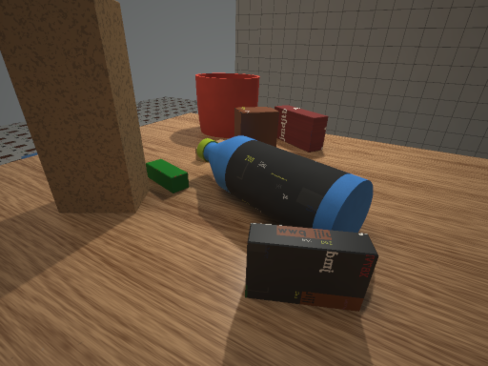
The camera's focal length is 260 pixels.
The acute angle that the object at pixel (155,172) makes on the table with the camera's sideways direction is 44 deg.
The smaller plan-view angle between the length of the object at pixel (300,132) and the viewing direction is 31 deg.
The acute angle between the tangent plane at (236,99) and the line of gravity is 1 deg.
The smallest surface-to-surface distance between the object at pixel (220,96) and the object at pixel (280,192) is 15 cm.
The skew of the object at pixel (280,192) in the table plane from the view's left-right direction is 48 deg.
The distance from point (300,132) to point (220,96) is 16 cm.
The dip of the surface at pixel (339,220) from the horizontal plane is 89 deg.
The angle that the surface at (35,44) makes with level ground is 90 deg.
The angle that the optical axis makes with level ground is 27 deg.
